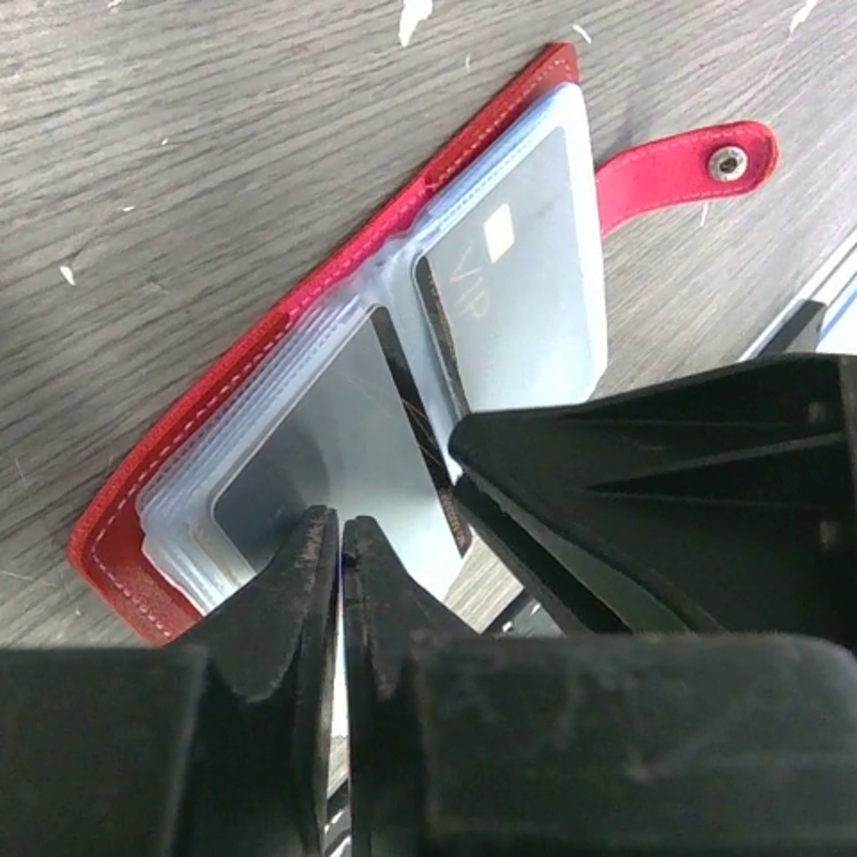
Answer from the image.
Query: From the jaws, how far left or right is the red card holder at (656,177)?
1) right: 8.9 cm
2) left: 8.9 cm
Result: 1) right: 8.9 cm
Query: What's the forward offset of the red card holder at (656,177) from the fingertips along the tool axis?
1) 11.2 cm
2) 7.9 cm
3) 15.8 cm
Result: 1) 11.2 cm
